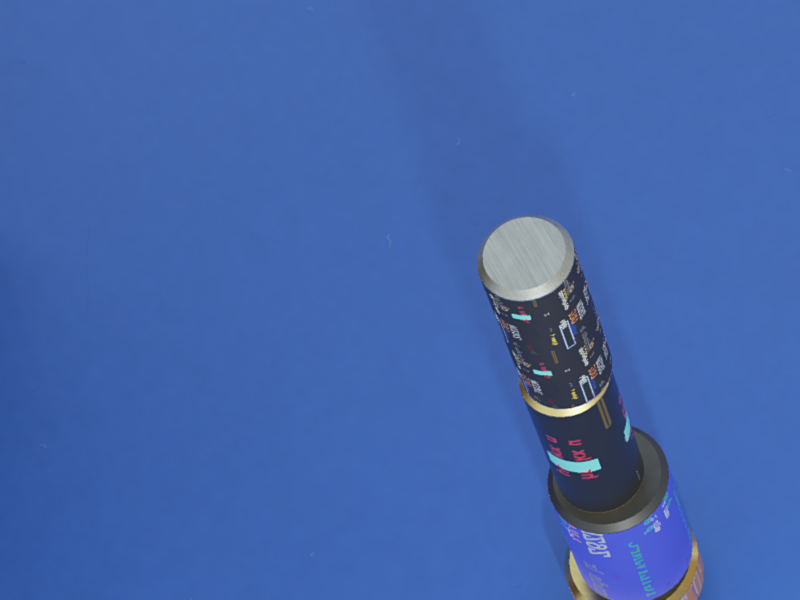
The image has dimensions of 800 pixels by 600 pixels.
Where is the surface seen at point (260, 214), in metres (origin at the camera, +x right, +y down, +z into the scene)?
(-0.097, -0.060, 2.323)

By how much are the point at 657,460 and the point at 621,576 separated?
0.09m

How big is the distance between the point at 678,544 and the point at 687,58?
16.34 inches

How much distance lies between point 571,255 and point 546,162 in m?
0.53

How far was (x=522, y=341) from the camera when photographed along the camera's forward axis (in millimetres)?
1807

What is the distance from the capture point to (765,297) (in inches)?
86.76

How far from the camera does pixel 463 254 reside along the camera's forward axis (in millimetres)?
2271

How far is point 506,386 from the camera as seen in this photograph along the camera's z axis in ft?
7.26

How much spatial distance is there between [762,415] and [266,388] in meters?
0.34

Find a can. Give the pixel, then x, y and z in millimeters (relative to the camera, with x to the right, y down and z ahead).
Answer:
[590, 450], at (110, 87, 1916)

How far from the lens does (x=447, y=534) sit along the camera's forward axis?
2.17 meters

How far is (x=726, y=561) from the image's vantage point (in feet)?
6.94

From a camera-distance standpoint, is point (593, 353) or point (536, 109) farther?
point (536, 109)

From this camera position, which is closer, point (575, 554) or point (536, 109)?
point (575, 554)

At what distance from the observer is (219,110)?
2.38 m

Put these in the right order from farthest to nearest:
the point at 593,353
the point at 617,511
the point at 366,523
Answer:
the point at 366,523, the point at 617,511, the point at 593,353

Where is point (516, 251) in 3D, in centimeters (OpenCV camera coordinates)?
(6.2, -2.6, 177.5)

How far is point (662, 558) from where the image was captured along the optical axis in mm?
2035
